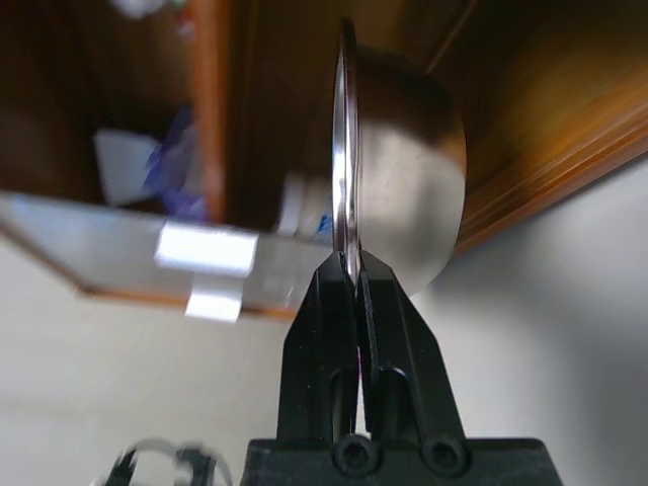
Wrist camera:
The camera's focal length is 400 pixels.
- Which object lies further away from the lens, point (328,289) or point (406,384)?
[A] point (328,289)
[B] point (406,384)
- A
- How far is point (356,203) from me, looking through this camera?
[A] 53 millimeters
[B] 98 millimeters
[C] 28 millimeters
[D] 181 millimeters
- B
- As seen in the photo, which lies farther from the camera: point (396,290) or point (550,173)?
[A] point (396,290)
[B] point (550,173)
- B
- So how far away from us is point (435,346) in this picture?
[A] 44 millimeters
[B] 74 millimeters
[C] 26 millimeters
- B
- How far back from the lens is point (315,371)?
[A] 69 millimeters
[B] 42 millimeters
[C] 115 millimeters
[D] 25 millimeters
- A
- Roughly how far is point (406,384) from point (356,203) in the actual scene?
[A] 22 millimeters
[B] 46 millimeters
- B
